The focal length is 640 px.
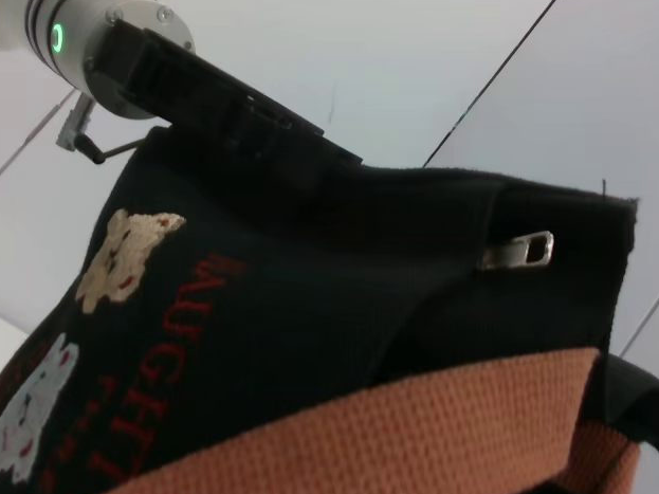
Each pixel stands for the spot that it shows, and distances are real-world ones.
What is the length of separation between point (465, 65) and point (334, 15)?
194 mm

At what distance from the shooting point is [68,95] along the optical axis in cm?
61.8

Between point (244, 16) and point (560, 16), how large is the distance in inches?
16.84

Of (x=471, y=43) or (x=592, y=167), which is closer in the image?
(x=592, y=167)

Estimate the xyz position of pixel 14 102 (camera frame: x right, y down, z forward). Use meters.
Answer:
(-0.290, -0.133, 0.599)

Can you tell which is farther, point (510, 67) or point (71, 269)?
point (510, 67)

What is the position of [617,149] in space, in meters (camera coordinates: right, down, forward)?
(0.298, -0.101, 0.665)

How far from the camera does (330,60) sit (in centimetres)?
73.1

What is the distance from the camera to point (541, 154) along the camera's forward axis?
72.1 cm

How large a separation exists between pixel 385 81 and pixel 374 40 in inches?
1.94

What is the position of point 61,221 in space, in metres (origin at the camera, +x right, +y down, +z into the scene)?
(-0.265, -0.025, 0.644)

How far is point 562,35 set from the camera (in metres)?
0.818

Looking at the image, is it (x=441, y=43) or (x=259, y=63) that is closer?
(x=259, y=63)

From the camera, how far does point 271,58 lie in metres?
0.698

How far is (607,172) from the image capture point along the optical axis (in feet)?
2.147

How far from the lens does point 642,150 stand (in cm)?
64.6

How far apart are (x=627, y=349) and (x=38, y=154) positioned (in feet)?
1.841

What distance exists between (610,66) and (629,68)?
0.078 ft

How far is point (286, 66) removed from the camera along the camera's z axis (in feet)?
2.323

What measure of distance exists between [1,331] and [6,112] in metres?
0.203

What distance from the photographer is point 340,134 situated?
0.760m
